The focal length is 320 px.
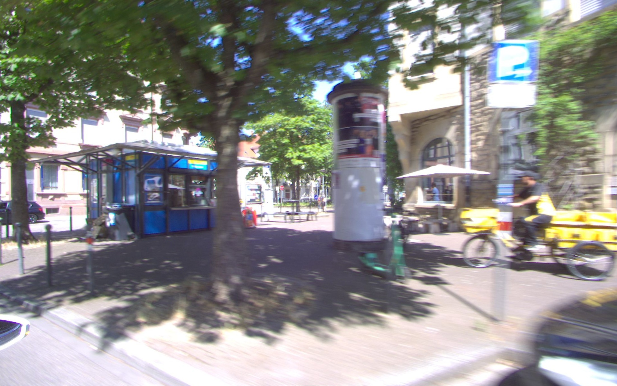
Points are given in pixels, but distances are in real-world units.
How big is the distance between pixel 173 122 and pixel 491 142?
936 centimetres

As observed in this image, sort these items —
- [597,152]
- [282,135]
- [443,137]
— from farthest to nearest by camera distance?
[282,135] → [443,137] → [597,152]

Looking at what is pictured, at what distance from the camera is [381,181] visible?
7920 millimetres

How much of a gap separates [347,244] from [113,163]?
8.57m

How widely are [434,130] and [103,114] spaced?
10.8 m

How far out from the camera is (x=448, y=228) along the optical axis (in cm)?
1162

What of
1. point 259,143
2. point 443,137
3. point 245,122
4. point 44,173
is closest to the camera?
point 245,122

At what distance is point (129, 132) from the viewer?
2858 cm

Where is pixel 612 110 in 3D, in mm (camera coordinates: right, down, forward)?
(6971, -1957, 7239)

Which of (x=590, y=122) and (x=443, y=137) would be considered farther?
(x=443, y=137)

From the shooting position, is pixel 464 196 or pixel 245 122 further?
pixel 464 196

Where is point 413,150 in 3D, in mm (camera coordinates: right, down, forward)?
(4412, -1963, 13347)

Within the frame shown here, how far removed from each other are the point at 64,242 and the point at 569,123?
1380 cm

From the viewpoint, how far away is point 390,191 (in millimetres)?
16968

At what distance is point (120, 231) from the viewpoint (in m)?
9.70

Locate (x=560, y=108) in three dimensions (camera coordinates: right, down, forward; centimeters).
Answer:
(639, -221, 802)

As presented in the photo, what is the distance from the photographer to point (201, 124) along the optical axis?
4560 millimetres

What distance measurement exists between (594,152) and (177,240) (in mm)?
11260

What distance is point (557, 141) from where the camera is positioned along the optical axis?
8264mm

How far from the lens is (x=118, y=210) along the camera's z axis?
9.56m

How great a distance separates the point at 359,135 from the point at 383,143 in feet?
2.56

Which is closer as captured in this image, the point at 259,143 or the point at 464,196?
the point at 464,196

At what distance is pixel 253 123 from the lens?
3.88 meters
